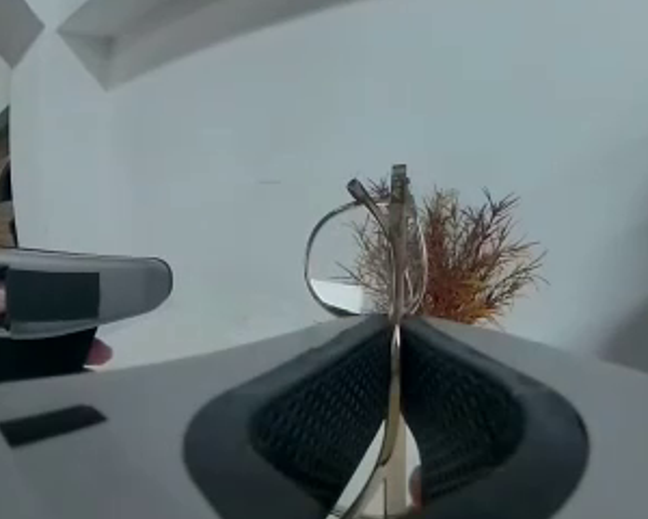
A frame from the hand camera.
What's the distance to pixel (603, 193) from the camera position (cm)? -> approx. 32.5 centimetres
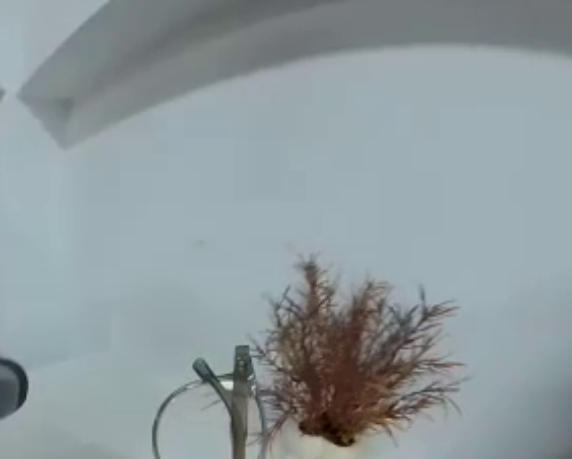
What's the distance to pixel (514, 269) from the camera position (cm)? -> approx. 32.2 centimetres
